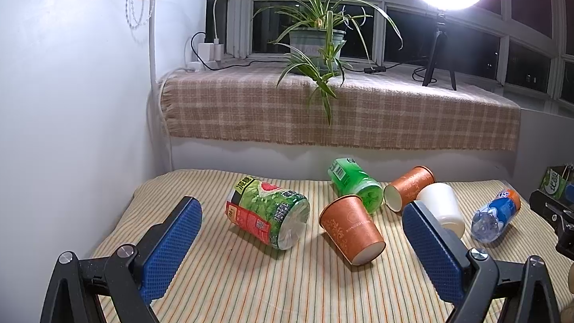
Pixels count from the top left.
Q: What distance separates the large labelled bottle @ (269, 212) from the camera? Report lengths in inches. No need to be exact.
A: 12
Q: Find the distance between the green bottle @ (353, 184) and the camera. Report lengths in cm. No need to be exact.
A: 39
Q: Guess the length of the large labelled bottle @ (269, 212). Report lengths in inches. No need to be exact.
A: 5
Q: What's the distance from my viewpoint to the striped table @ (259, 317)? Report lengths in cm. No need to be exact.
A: 21
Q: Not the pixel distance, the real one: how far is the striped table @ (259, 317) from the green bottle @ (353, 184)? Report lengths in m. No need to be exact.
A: 0.25
